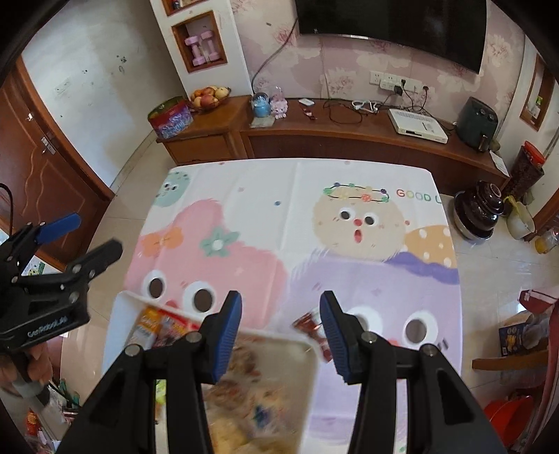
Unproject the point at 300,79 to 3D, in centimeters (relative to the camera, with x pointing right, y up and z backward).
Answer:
(12.4, 99.1, -104.1)

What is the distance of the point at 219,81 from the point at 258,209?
1.155 meters

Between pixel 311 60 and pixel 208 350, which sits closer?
pixel 208 350

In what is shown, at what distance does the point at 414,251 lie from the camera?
0.313 m

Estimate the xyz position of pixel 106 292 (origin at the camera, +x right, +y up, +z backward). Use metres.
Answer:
(-1.228, -0.368, -1.106)

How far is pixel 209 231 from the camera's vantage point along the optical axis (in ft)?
1.280

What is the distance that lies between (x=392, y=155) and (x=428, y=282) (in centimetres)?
94.2

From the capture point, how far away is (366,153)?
1.013m

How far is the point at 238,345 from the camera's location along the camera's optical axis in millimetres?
253

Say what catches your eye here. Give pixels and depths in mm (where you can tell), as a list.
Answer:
- white bin (300,344)
- counter (280,224): 375 mm

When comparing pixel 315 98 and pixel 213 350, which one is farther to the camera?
pixel 315 98

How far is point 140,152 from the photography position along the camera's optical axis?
181.5 centimetres

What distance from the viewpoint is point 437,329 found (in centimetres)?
24.6

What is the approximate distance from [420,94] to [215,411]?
1.633 m

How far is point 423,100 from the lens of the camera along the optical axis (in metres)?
0.901

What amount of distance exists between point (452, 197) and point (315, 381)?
1506mm

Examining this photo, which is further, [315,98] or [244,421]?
[315,98]

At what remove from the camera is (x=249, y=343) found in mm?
249
